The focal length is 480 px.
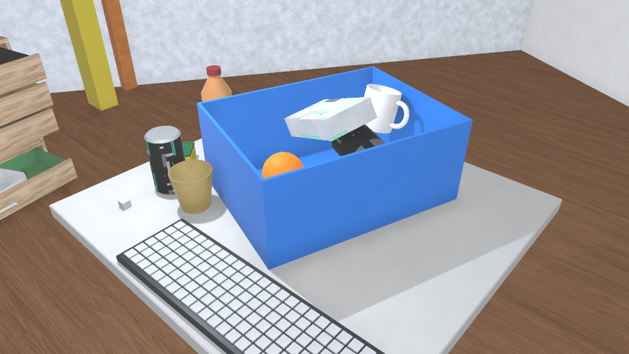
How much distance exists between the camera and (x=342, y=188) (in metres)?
0.755

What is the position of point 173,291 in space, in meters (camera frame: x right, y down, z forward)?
(-0.208, 0.168, 0.702)

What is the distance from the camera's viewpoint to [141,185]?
96.2 cm

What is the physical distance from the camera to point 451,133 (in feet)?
2.696

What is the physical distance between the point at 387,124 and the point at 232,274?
434 mm

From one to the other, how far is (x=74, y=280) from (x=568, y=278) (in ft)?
6.234

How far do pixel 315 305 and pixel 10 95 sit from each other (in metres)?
1.889

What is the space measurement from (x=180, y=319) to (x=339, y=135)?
0.373 metres

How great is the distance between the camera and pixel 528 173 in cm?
246.9

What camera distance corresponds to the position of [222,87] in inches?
40.03

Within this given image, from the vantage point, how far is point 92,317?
1.676 m

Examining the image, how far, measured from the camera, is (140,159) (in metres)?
2.567

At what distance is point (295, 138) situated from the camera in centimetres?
103.4

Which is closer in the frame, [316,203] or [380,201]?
[316,203]

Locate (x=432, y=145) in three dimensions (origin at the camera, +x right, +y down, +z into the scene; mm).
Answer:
(202, -53, 813)

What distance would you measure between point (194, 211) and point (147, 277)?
180 millimetres

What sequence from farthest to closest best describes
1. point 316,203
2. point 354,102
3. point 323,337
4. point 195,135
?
point 195,135 → point 354,102 → point 316,203 → point 323,337

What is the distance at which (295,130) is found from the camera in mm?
905

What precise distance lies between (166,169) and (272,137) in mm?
227

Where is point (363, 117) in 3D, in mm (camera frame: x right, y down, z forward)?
(82, -100, 803)

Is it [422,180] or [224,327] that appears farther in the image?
[422,180]

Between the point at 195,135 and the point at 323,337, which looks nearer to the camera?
the point at 323,337

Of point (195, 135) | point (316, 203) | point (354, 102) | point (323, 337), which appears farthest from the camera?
point (195, 135)
